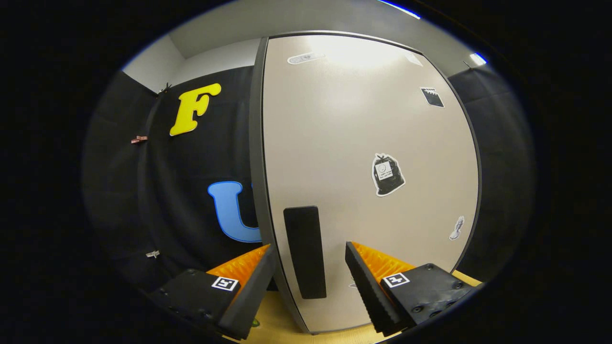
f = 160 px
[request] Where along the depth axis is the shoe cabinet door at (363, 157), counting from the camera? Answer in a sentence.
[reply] Along the camera's viewing axis, the shoe cabinet door at (363, 157) is 170 mm out.
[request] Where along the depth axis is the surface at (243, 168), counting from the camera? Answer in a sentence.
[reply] Along the camera's viewing axis, the surface at (243, 168) is 600 mm out.
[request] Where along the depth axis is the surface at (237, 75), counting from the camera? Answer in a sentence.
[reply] Along the camera's viewing axis, the surface at (237, 75) is 624 mm out.
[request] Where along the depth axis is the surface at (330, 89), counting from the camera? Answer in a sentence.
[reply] Along the camera's viewing axis, the surface at (330, 89) is 172 mm out.
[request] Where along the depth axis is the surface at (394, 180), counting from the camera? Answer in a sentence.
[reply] Along the camera's viewing axis, the surface at (394, 180) is 171 mm out.
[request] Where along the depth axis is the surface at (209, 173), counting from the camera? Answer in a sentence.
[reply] Along the camera's viewing axis, the surface at (209, 173) is 581 mm out.
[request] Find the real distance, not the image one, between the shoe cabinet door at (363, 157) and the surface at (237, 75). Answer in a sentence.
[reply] The distance separating the shoe cabinet door at (363, 157) and the surface at (237, 75) is roughly 905 mm.
